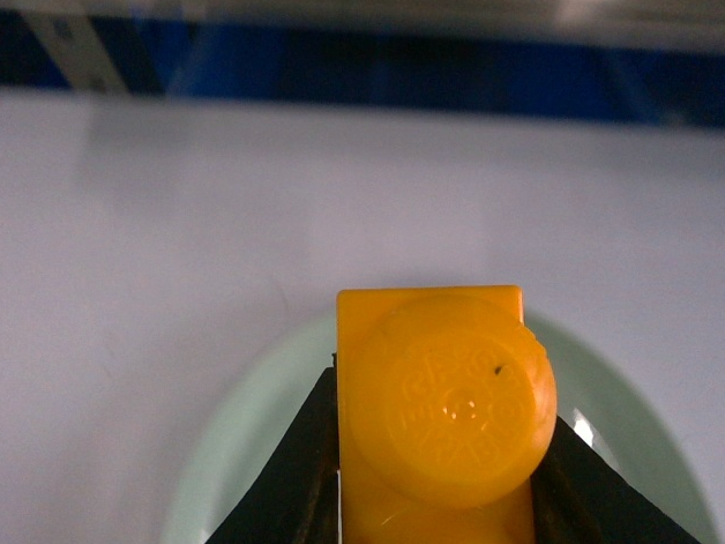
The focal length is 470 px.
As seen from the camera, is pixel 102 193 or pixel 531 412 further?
pixel 102 193

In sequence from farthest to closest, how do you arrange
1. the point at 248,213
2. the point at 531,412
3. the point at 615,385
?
the point at 248,213
the point at 615,385
the point at 531,412

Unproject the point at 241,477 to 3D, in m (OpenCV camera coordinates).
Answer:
(-0.040, 0.068, 0.154)

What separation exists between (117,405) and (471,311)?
0.157 metres

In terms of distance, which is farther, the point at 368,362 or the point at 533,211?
the point at 533,211

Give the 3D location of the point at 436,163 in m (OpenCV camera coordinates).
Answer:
(0.035, -0.052, 0.223)

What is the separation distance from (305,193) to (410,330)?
15.4cm

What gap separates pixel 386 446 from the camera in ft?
0.218

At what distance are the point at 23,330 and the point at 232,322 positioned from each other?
0.270 feet

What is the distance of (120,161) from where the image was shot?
0.222 m

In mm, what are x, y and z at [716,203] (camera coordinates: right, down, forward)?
(169, -33, 218)

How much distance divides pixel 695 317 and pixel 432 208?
12.2 cm

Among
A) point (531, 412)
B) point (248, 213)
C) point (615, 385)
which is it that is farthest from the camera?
point (248, 213)

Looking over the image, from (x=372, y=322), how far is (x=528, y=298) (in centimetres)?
13.6

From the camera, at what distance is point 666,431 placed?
0.154 m

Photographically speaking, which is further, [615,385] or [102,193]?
[102,193]

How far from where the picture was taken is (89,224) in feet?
0.682

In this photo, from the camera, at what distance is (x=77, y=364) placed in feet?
0.596

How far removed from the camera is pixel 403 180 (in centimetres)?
21.8

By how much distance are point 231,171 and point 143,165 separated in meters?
0.041

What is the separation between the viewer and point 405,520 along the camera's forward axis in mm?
70

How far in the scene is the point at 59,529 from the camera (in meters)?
0.158

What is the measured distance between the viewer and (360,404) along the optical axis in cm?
6.8
